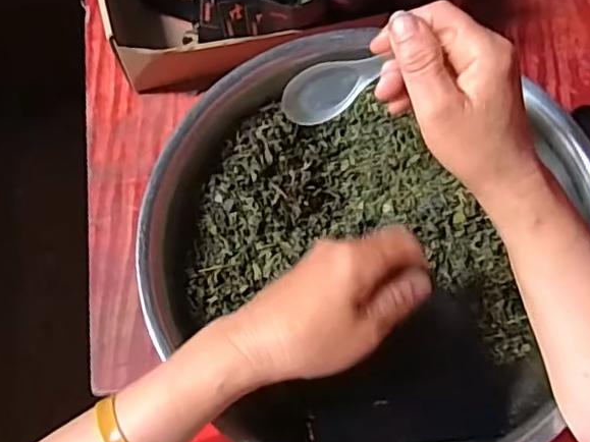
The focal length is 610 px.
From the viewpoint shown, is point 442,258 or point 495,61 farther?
point 442,258

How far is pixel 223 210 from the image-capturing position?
1.558 ft

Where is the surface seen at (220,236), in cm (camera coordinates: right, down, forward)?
(-5.8, 1.2, 47.0)

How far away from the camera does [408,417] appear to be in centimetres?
44.7

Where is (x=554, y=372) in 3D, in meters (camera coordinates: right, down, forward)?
(0.160, 0.093, 0.378)

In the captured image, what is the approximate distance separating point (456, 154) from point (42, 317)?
0.88 metres

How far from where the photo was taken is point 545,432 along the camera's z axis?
0.39 meters

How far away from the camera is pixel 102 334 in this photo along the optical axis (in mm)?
512

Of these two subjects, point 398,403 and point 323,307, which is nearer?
point 323,307

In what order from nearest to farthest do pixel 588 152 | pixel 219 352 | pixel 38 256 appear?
pixel 219 352 → pixel 588 152 → pixel 38 256

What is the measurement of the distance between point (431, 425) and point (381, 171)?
20.1 centimetres

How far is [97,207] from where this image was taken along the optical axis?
55.1 cm

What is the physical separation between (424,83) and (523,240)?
11.0 cm

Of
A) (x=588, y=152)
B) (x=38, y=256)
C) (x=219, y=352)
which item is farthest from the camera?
(x=38, y=256)

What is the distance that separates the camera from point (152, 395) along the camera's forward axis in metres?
0.33

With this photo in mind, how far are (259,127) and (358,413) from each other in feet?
0.77

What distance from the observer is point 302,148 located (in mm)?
510

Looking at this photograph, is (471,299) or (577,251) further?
(471,299)

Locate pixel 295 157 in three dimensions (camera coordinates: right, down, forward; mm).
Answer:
(0, -52, 506)

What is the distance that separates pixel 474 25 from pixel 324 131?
20.0cm

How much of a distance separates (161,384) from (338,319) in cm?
10.4

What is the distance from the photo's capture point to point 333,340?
1.091ft

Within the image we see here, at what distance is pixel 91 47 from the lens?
24.19 inches
